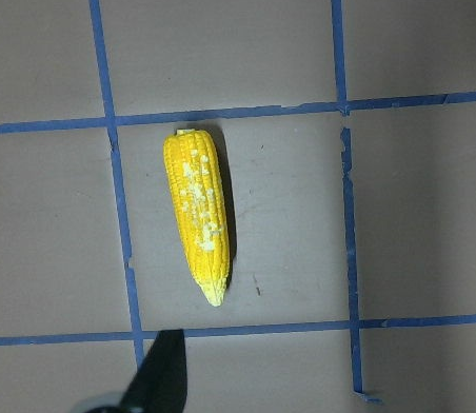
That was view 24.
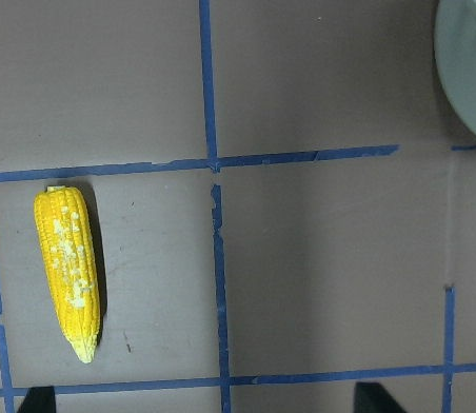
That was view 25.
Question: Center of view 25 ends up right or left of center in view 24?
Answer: right

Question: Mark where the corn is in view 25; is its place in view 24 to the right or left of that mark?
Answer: right

